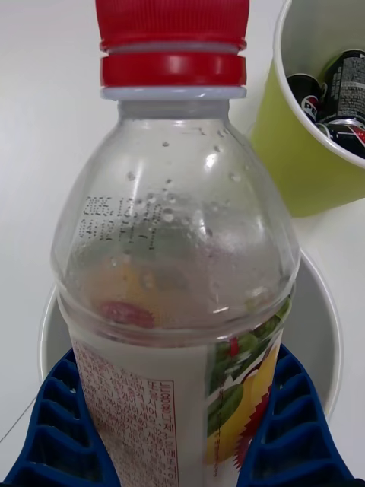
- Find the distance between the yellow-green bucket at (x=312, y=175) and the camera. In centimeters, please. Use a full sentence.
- In camera coordinates, the yellow-green bucket at (x=312, y=175) has a depth of 28.4 centimetres.
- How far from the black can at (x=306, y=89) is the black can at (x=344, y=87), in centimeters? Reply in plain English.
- Straight-line distance, the black can at (x=344, y=87) to the black can at (x=306, y=89): 4.0 centimetres.
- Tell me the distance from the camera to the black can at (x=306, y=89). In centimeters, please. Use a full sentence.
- The black can at (x=306, y=89) appears at a camera distance of 34.2 centimetres.
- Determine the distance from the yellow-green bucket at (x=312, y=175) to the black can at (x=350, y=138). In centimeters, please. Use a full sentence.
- The real-world distance between the yellow-green bucket at (x=312, y=175) and the black can at (x=350, y=138) is approximately 6.0 centimetres.
